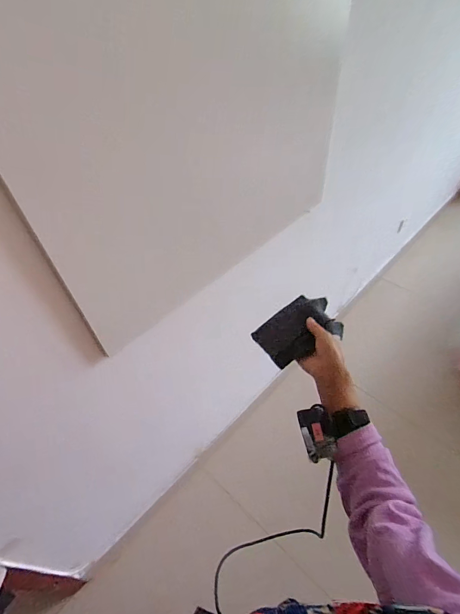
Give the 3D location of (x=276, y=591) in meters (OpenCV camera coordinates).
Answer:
(0.182, 1.114, 1.247)

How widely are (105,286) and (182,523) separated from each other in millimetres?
1024

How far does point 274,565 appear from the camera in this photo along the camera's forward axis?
1.280m

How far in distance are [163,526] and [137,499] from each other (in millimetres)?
158

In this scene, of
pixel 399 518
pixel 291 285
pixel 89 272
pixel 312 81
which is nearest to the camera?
pixel 399 518

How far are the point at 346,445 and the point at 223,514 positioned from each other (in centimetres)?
117.4

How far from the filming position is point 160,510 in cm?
134.7

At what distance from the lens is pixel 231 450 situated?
1500 mm

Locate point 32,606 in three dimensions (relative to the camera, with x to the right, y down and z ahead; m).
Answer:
(-0.614, 0.935, 0.987)

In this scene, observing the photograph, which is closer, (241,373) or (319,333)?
(319,333)

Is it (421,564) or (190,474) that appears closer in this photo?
(421,564)

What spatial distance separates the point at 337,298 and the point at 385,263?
0.486 m

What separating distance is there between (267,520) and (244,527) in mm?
103

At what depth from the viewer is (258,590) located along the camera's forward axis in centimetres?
127.7

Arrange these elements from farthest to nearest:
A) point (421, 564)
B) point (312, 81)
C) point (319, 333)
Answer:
point (312, 81)
point (319, 333)
point (421, 564)

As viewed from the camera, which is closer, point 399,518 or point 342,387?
point 399,518

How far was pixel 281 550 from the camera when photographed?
1.280 metres

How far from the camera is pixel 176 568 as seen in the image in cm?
128.4

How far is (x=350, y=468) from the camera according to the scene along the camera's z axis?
0.446m

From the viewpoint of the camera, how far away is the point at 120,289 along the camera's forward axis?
1.124 meters

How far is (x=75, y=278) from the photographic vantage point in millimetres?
1052

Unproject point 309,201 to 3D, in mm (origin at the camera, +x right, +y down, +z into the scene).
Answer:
(234, -306, 1017)

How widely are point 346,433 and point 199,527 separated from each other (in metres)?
1.203
